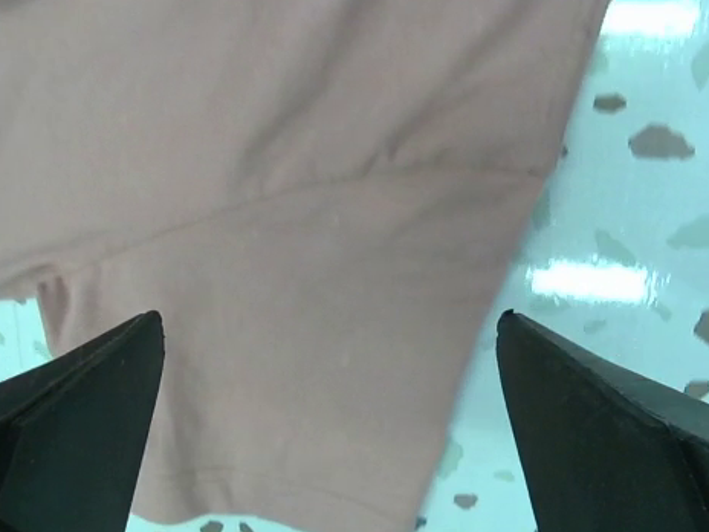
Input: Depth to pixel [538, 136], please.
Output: 8 inches
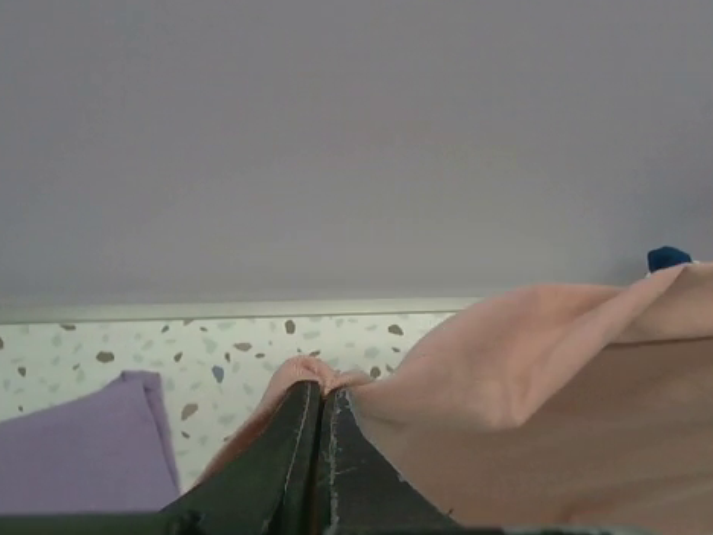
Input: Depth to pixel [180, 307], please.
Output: 27 inches
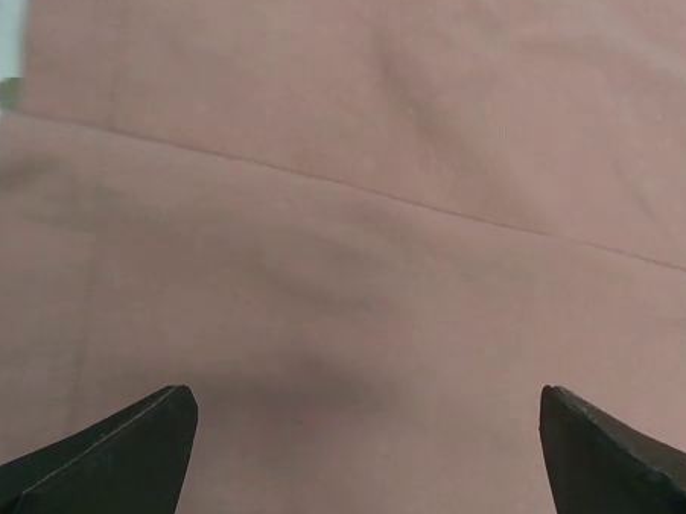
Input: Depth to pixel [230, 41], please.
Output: 8 inches
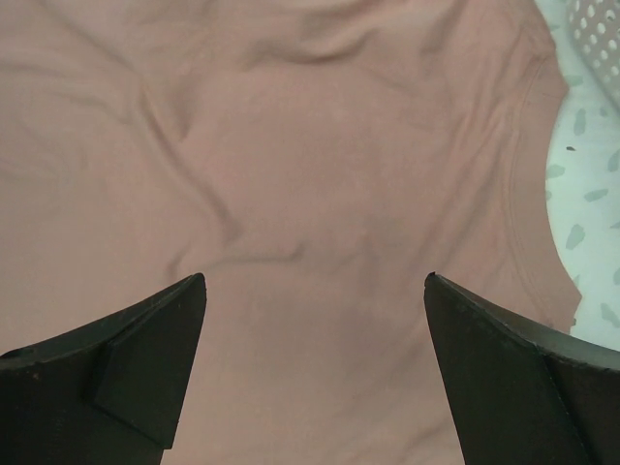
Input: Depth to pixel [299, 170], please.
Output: 11 inches
